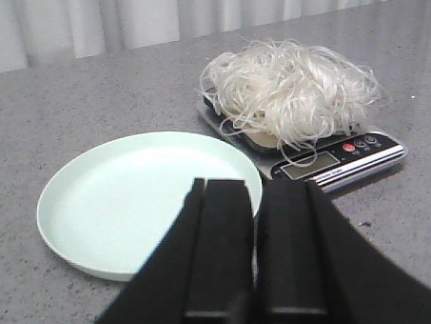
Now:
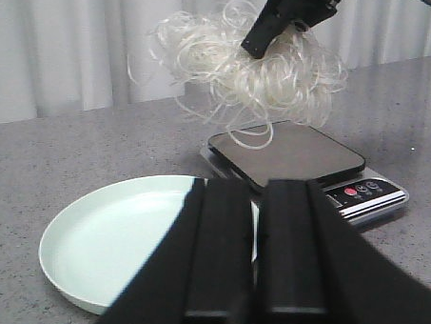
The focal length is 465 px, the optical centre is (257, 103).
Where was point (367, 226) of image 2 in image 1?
[364, 181]
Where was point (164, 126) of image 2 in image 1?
[159, 75]
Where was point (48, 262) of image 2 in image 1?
[47, 226]
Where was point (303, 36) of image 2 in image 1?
moved
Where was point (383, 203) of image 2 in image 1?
[382, 159]
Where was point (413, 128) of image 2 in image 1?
[414, 73]
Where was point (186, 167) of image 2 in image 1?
[182, 120]
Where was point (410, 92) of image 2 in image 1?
[412, 34]
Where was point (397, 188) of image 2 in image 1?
[395, 142]
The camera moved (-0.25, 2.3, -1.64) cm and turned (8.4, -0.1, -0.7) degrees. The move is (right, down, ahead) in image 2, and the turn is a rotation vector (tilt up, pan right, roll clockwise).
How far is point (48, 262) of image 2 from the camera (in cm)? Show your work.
In image 1: (47, 226)
Lens distortion: small
With the camera's turn undone = (47, 226) rotated by (-8.4, 0.1, 0.7) degrees = (35, 300)
Parallax in y = 300 − 262 = 38 px
Pixels from centre = 300 − 103 = 197 px
Depth = (focal length × move down − pixels from centre × move ahead) / parallax = (465 × 2.3 − 197 × (-1.64)) / 38 = (1069.5 − (-323.08)) / 38 = 1392.58 / 38 = 36.6 cm
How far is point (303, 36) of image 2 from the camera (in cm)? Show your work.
In image 1: it moved, so can't triangulate
Depth ≈ 41.4 cm
